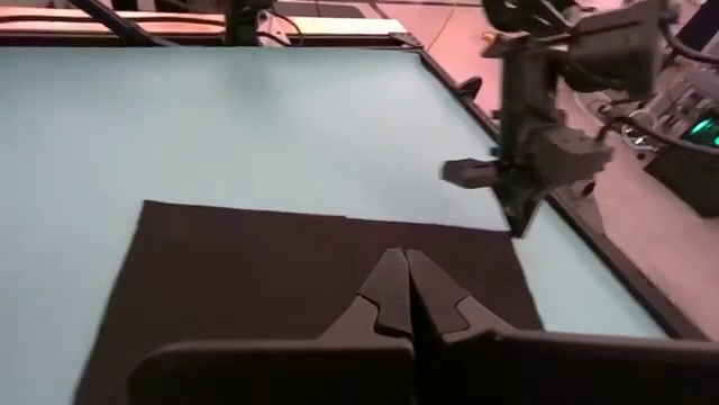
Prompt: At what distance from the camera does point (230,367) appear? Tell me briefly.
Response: Estimated at 3.4 centimetres.

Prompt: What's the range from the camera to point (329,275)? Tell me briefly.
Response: About 41.1 centimetres from the camera.

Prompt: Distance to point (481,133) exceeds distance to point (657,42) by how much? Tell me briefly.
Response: 39.8 centimetres more distance.

